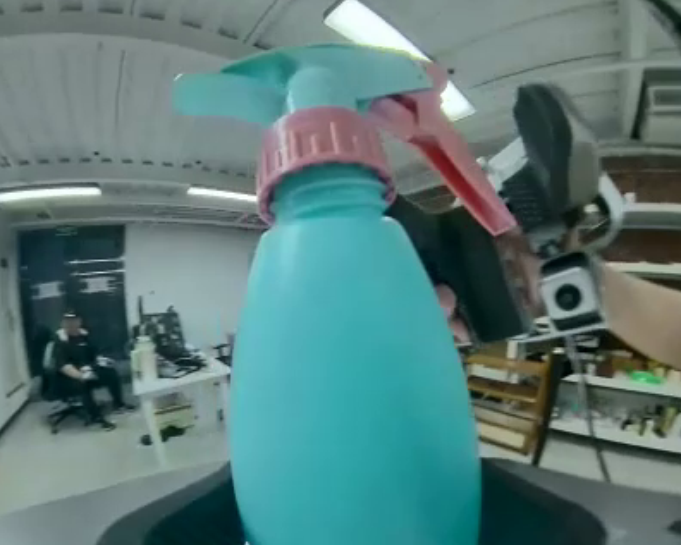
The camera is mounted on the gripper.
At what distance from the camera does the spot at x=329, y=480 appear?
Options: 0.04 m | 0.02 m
0.04 m
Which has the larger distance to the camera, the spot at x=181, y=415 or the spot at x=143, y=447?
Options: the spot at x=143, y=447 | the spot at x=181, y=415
the spot at x=181, y=415
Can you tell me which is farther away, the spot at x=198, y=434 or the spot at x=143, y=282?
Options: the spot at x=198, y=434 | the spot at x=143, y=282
the spot at x=143, y=282
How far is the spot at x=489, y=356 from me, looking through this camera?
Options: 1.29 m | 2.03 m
2.03 m
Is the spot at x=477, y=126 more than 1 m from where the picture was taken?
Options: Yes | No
Yes
